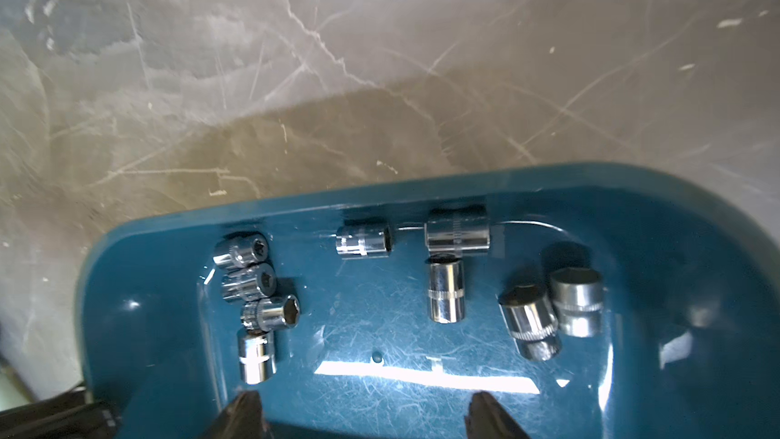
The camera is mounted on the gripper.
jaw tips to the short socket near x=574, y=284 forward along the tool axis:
0.040 metres
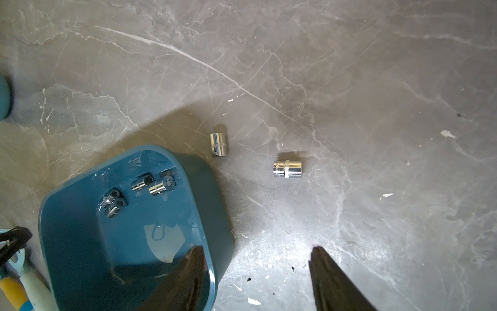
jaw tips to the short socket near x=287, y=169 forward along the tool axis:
0.091 metres
